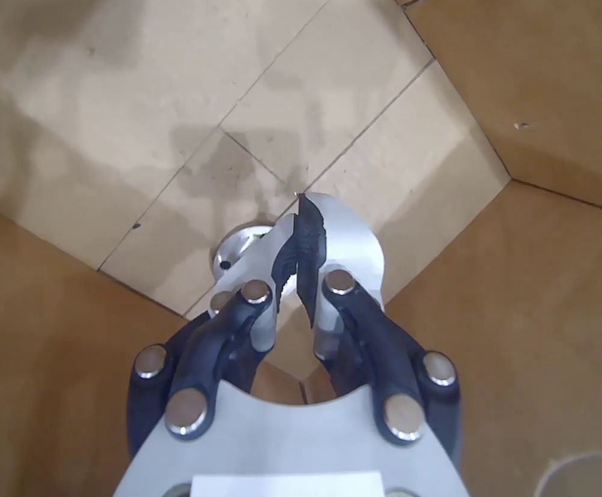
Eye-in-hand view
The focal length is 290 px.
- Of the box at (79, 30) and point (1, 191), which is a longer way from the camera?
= point (1, 191)
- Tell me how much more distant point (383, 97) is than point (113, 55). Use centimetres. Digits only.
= 3.3
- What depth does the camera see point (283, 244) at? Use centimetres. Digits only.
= 11.4
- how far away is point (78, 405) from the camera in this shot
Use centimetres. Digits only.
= 11.5
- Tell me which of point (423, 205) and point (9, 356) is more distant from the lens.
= point (423, 205)
